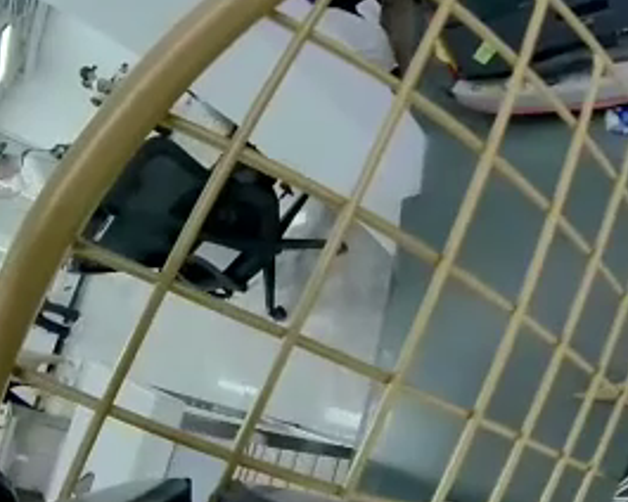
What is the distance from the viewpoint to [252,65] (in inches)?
22.58

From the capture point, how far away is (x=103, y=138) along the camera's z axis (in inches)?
3.32

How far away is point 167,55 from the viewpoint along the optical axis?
0.299 ft

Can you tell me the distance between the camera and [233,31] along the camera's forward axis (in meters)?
0.102

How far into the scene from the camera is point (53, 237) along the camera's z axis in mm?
79

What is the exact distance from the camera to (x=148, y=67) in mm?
89

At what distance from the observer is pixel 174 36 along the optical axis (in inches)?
3.64

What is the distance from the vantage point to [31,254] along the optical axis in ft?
0.246
